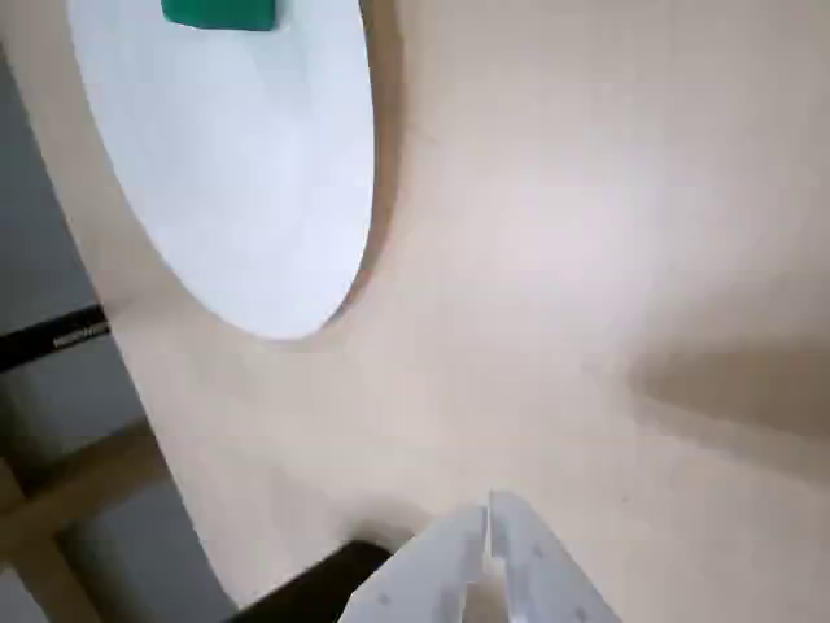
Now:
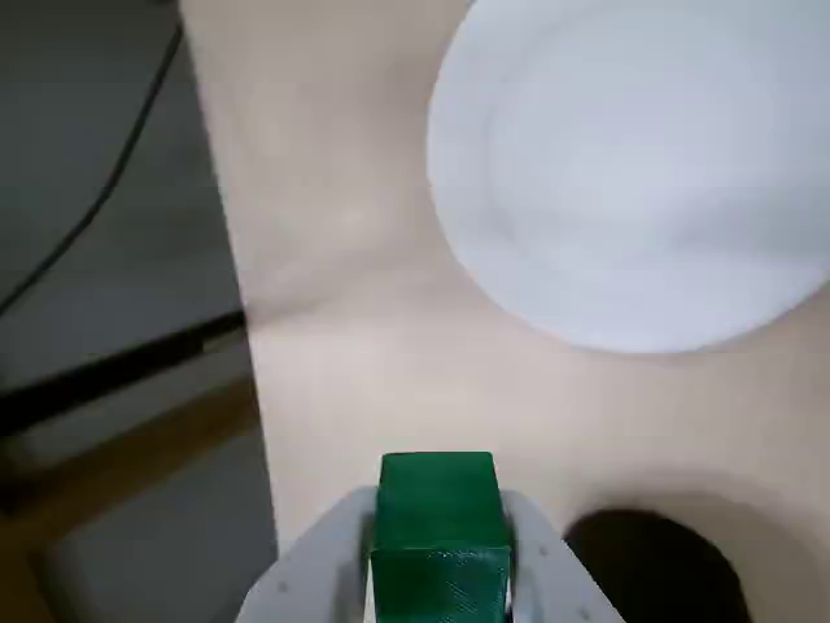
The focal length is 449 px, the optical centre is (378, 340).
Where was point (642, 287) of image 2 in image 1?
[295, 249]
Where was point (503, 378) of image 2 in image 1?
[245, 367]
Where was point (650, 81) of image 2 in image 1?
out of view
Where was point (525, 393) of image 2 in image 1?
[265, 386]
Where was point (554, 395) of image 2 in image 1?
[285, 387]
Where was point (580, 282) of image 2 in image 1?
[249, 246]
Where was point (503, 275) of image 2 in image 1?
[188, 243]
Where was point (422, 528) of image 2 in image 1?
on the gripper
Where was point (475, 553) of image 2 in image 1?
moved
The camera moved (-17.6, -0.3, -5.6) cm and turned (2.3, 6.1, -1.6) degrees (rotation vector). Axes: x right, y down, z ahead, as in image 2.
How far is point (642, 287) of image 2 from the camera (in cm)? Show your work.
In image 1: (295, 249)
Lens distortion: small
Without the rotation = (295, 249) rotated by (-2.3, -6.1, 1.6) degrees = (248, 263)
Disparity in x = 248 - 642 = -394 px
Pixels from centre = 248 - 378 = -130 px
Depth = (focal length * move right - pixels from centre * move ahead) / disparity = (449 * (-17.6) - (-130) * (-5.6)) / (-394) = (-7902.4 - 728) / (-394) = -8630.4 / (-394) = 21.9 cm
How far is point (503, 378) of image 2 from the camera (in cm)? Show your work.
In image 1: (245, 367)
Lens distortion: small
Without the rotation = (245, 367) rotated by (-2.3, -6.1, 1.6) degrees = (190, 382)
Disparity in x = 190 - 503 = -313 px
Pixels from centre = 190 - 378 = -188 px
Depth = (focal length * move right - pixels from centre * move ahead) / disparity = (449 * (-17.6) - (-188) * (-5.6)) / (-313) = (-7902.4 - 1052.8) / (-313) = -8955.2 / (-313) = 28.6 cm
